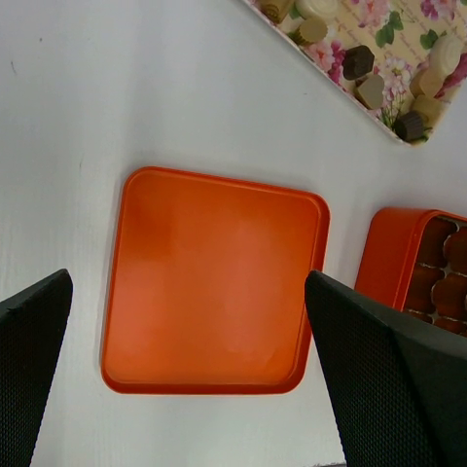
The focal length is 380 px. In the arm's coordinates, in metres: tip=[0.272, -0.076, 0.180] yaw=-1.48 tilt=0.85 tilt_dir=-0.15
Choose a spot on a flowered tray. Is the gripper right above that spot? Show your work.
Flowered tray: pixel (400, 29)
Where the gripper would land: (136, 246)
Offset right in the image: about 0.243 m
Offset up in the image: about 0.197 m
Image right, in the arm's axes = (cos(yaw), sin(yaw)) = (cos(-1.48), sin(-1.48)) = (0.091, -0.996)
Image up, in the arm's axes = (-sin(yaw), cos(yaw)) = (0.996, 0.091)
Move = offset right * image right + offset up * image up = 0.243 * (0.091, -0.996) + 0.197 * (0.996, 0.091) = (0.218, -0.224) m
Target = tip + move = (0.272, -0.076) + (0.218, -0.224) = (0.490, -0.300) m
Length of the move = sqrt(0.218^2 + (-0.224)^2) = 0.313 m
Lined up (within 0.02 m)? 0.313 >= 0.02, so no
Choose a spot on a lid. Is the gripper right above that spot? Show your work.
Lid: pixel (216, 255)
Where the gripper would land: (136, 246)
Offset right in the image: about 0.068 m
Offset up in the image: about -0.009 m
Image right, in the arm's axes = (cos(yaw), sin(yaw)) = (cos(-1.48), sin(-1.48)) = (0.091, -0.996)
Image up, in the arm's axes = (-sin(yaw), cos(yaw)) = (0.996, 0.091)
Move = offset right * image right + offset up * image up = 0.068 * (0.091, -0.996) + (-0.009) * (0.996, 0.091) = (-0.003, -0.069) m
Target = tip + move = (0.272, -0.076) + (-0.003, -0.069) = (0.269, -0.145) m
Length of the move = sqrt((-0.003)^2 + (-0.069)^2) = 0.069 m
Lined up (within 0.02 m)? 0.069 >= 0.02, so no
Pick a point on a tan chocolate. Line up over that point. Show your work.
Tan chocolate: pixel (369, 92)
Where the gripper would land: (136, 246)
Offset right in the image: about 0.203 m
Offset up in the image: about 0.133 m
Image right, in the arm's axes = (cos(yaw), sin(yaw)) = (cos(-1.48), sin(-1.48)) = (0.091, -0.996)
Image up, in the arm's axes = (-sin(yaw), cos(yaw)) = (0.996, 0.091)
Move = offset right * image right + offset up * image up = 0.203 * (0.091, -0.996) + 0.133 * (0.996, 0.091) = (0.151, -0.190) m
Target = tip + move = (0.272, -0.076) + (0.151, -0.190) = (0.423, -0.266) m
Length of the move = sqrt(0.151^2 + (-0.190)^2) = 0.243 m
Lined up before the move (within 0.02 m)? 0.243 >= 0.02, so no
